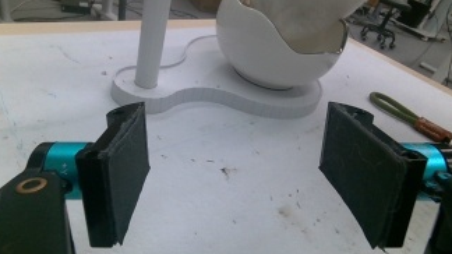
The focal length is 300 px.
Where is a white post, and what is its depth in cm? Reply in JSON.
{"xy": [156, 32], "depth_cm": 24.2}
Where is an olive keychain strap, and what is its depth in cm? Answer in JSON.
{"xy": [399, 110], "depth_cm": 38.3}
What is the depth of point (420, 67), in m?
2.84
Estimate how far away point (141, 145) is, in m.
0.10
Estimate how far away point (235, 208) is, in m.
0.20
